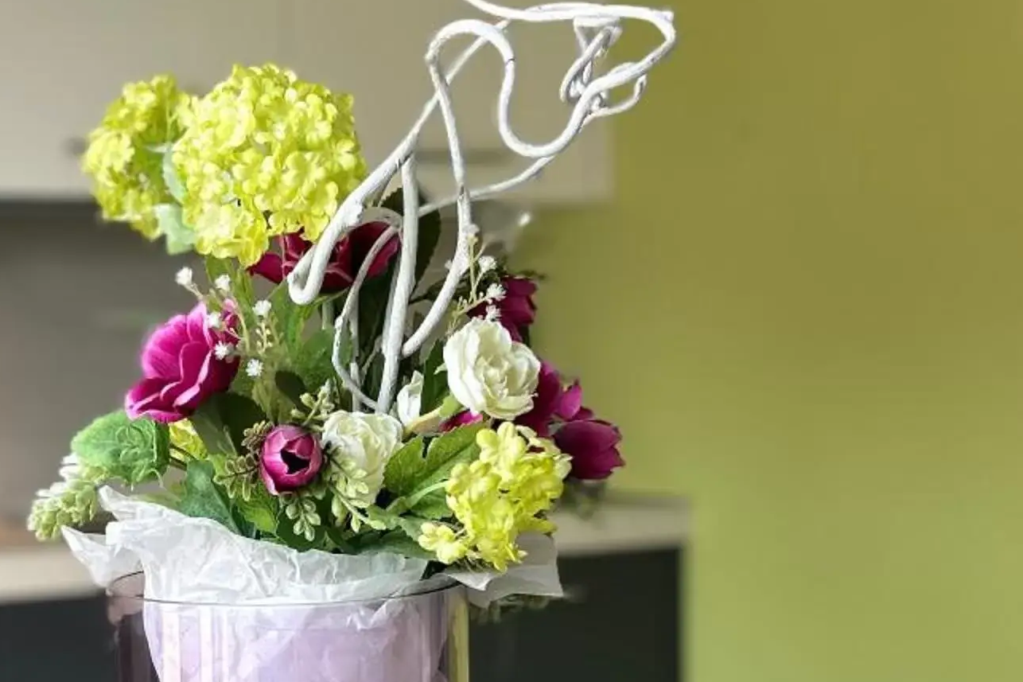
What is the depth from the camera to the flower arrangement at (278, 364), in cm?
86.7
